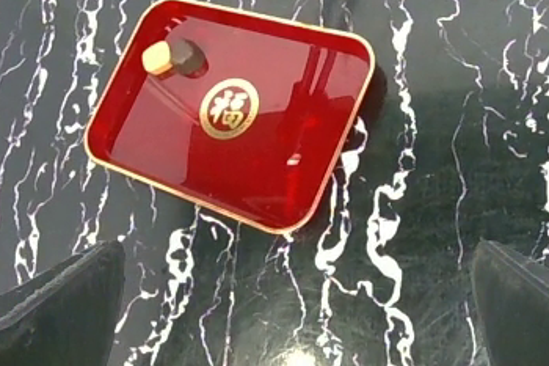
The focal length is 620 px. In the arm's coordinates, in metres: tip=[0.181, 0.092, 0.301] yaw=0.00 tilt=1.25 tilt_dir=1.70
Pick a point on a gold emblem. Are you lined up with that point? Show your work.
Gold emblem: at (228, 109)
Going straight down, the gripper lands at: (466, 350)
Offset right in the picture ≈ -0.178 m
Offset up in the picture ≈ 0.206 m
Picture right, in the arm's axes = (cos(yaw), sin(yaw)) = (cos(0.00), sin(0.00)) = (1.000, 0.000)
Picture up, in the arm's axes = (-sin(yaw), cos(yaw)) = (0.000, 1.000)
Move = offset right × picture right + offset up × picture up = -0.178 × (1.000, 0.000) + 0.206 × (0.000, 1.000) = (-0.178, 0.206) m
Target = tip + move = (0.181, 0.092) + (-0.178, 0.206) = (0.003, 0.298) m
Distance to move = √((-0.178)² + 0.206²) = 0.272 m
Lined up (within 0.02 m)? 0.272 ≥ 0.02, so no
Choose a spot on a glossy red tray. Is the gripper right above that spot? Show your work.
Glossy red tray: at (242, 135)
Going straight down, the gripper lands at: (466, 350)
Offset right in the picture ≈ -0.163 m
Offset up in the picture ≈ 0.179 m
Picture right, in the arm's axes = (cos(yaw), sin(yaw)) = (cos(0.00), sin(0.00)) = (1.000, 0.000)
Picture up, in the arm's axes = (-sin(yaw), cos(yaw)) = (0.000, 1.000)
Move = offset right × picture right + offset up × picture up = -0.163 × (1.000, 0.000) + 0.179 × (0.000, 1.000) = (-0.163, 0.179) m
Target = tip + move = (0.181, 0.092) + (-0.163, 0.179) = (0.018, 0.271) m
Distance to move = √((-0.163)² + 0.179²) = 0.242 m
Lined up (within 0.02 m)? 0.242 ≥ 0.02, so no
